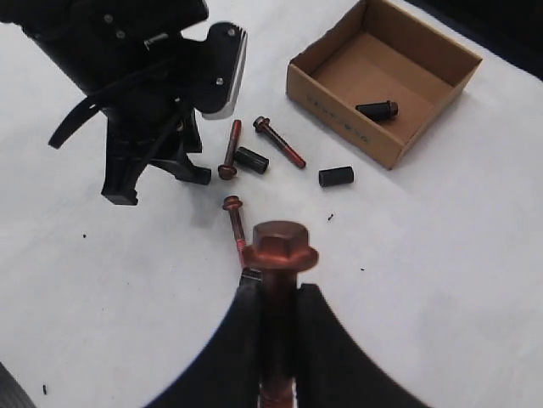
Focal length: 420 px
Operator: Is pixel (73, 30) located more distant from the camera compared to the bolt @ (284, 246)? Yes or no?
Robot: yes
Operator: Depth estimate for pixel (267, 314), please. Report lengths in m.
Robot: 0.089
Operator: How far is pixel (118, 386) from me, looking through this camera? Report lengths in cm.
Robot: 36.2
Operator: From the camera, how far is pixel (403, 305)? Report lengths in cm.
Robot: 39.7
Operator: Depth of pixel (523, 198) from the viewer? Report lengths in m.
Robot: 0.444
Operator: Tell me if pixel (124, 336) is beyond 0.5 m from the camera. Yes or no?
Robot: no
